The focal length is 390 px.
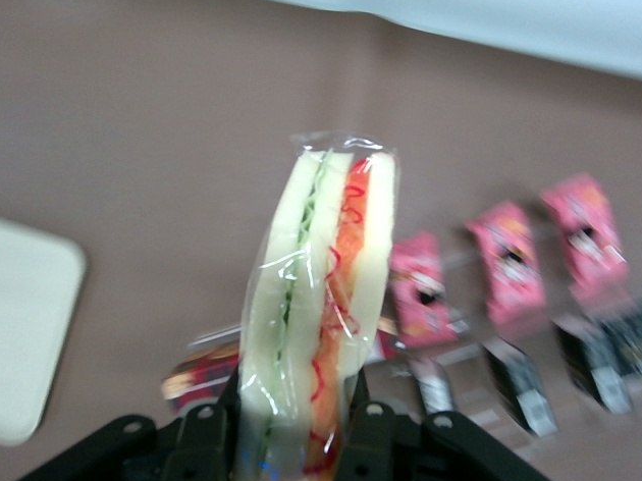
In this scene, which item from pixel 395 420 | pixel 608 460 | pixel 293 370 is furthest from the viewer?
pixel 608 460

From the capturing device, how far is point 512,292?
16.93 inches

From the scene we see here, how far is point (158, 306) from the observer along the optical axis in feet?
1.68

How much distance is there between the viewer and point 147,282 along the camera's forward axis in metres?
0.51

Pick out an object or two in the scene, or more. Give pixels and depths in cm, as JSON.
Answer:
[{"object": "wrapped sandwich", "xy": [318, 312], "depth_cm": 13.3}]

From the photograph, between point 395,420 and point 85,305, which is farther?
point 85,305

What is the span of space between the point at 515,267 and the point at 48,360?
590 millimetres

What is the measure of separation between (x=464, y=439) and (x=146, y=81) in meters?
0.56

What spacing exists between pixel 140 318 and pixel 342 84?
40.3 centimetres

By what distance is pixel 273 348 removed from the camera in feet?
0.41

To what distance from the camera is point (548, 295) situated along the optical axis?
49.3 cm

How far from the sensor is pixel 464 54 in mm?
501

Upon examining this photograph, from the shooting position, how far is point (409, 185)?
502mm

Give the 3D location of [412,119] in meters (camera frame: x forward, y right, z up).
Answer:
(0.503, 0.117, 0.155)

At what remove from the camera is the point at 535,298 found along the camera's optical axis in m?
0.43

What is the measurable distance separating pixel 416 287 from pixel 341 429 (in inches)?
13.16

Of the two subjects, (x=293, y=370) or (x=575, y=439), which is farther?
(x=575, y=439)

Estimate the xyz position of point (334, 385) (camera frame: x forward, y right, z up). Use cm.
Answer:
(12.2, 0.4, -4.5)
